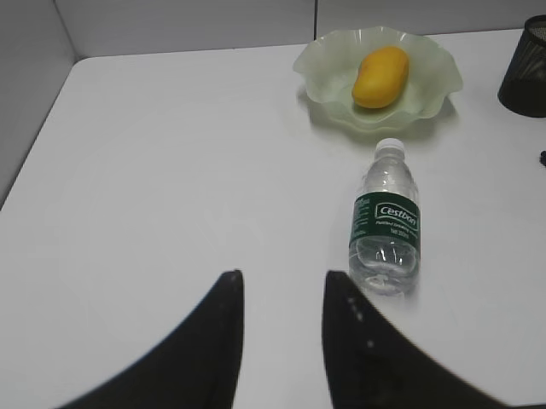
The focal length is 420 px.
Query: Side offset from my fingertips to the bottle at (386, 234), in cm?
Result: 8.9 cm right.
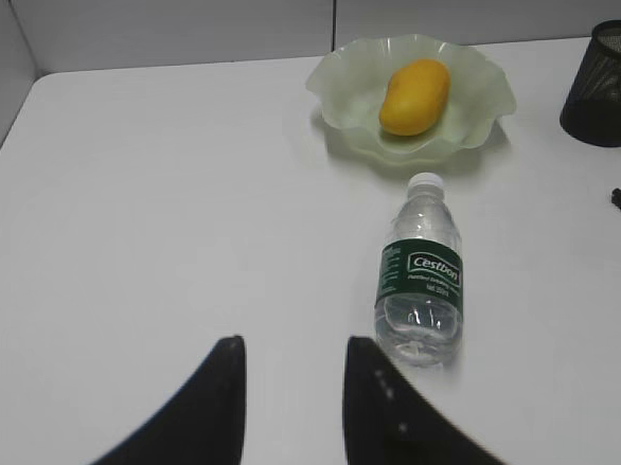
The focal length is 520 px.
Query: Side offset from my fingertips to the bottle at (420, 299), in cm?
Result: 8.8 cm right.
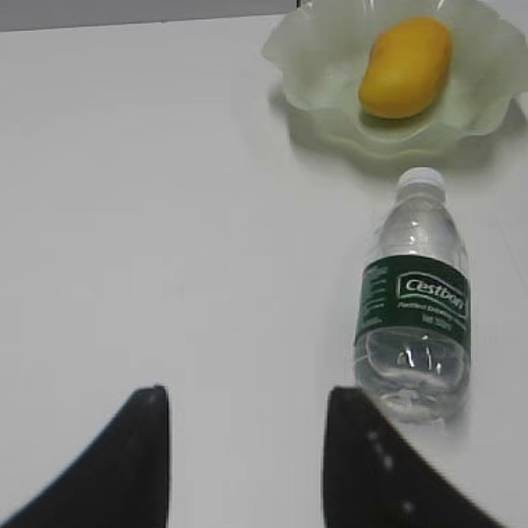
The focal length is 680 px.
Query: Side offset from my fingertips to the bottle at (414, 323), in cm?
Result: 9.0 cm right.
